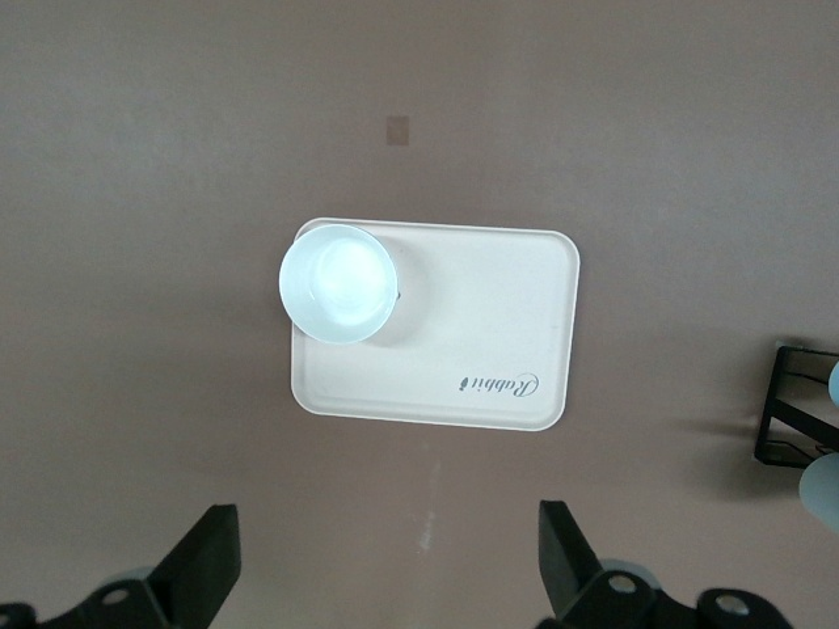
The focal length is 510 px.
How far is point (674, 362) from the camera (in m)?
0.55
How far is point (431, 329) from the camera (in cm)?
56.3
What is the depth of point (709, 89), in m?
0.51
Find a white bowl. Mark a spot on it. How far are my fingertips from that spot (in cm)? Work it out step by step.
Where the fingertips would meet: pixel (391, 512), depth ≈ 16.4 cm
White bowl: pixel (338, 291), depth ≈ 54.5 cm
Ahead = object depth - fingertip depth = 54.5 - 16.4 = 38.1 cm
Right of the fingertips ≈ -8.0 cm
Down from the fingertips ≈ -9.3 cm
Distance = √(ahead² + right² + down²) = √(38.1² + (-8.0)² + (-9.3)²) = 40.0 cm
